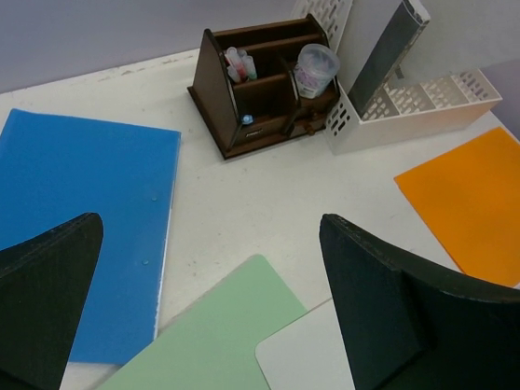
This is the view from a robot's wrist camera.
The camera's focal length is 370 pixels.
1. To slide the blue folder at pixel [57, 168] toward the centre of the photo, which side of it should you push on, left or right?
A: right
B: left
B
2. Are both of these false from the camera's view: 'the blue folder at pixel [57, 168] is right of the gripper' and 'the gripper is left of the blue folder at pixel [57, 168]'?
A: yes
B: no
A
